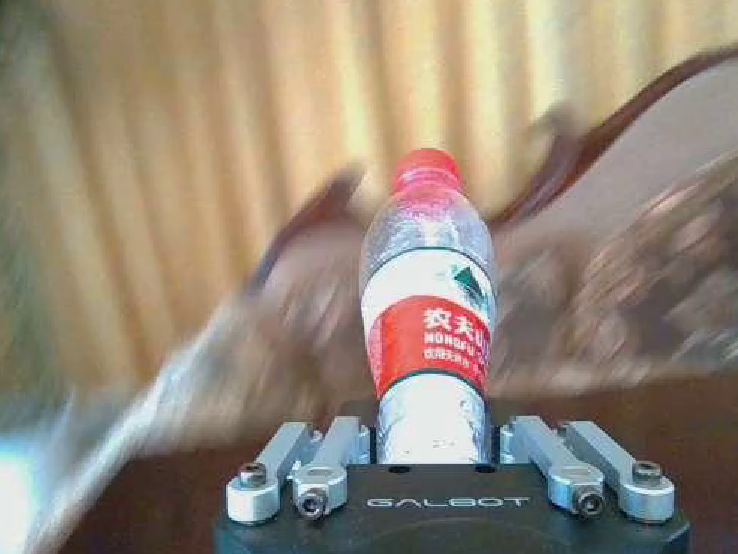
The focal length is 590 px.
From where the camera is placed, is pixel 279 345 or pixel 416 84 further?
pixel 416 84

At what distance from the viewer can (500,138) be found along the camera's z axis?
6.753ft

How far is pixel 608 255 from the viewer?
4.457 ft

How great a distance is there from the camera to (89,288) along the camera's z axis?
7.425 feet

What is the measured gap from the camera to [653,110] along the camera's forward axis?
151.1 centimetres

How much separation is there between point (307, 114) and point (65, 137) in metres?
0.852

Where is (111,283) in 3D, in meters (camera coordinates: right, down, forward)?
(-0.958, 0.025, 2.247)

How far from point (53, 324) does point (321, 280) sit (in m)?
1.398

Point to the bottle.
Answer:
[427,316]

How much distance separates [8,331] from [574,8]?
199.5 cm

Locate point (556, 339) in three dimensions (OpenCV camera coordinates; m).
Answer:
(0.446, 0.148, 1.385)

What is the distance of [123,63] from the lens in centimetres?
204.6

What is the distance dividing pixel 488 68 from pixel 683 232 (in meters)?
0.966

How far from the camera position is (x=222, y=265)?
2253mm

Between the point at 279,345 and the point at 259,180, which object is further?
the point at 259,180

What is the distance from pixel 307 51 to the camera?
202.5cm

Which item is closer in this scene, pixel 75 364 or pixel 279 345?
pixel 279 345

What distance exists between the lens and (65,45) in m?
2.032
